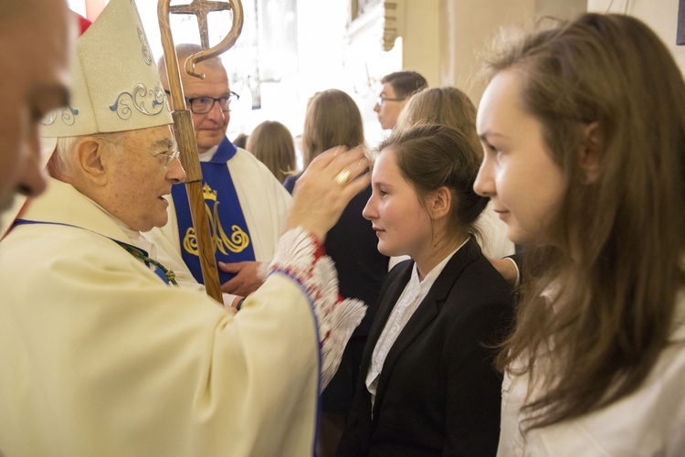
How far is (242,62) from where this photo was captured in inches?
427

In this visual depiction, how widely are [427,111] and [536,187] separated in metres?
1.44

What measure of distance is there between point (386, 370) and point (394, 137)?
2.73 ft

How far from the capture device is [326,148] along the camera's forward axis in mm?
3105

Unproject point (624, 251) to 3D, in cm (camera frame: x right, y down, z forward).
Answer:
(51, 4, 111)

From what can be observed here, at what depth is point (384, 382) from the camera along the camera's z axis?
1779 millimetres

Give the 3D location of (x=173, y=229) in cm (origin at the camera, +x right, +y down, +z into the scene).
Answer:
(-72, 1, 260)

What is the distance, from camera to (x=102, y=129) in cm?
165

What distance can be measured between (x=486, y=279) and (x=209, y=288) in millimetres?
884

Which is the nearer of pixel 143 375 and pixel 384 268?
pixel 143 375

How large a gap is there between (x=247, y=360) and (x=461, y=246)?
2.95 feet

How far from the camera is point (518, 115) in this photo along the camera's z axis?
1185 mm

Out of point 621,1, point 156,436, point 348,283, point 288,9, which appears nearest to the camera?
point 156,436

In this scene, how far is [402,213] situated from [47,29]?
1.57 meters

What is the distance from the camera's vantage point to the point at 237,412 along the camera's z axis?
1.29 meters

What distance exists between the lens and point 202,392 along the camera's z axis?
1286mm

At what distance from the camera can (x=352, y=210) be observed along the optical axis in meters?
2.78

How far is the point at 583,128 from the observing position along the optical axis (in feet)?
3.65

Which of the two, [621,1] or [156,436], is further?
[621,1]

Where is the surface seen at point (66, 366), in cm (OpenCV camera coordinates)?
(-56, 28, 123)

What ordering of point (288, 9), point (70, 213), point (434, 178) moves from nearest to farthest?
point (70, 213)
point (434, 178)
point (288, 9)

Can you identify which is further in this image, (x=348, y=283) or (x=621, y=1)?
(x=621, y=1)

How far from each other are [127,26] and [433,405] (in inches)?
55.1
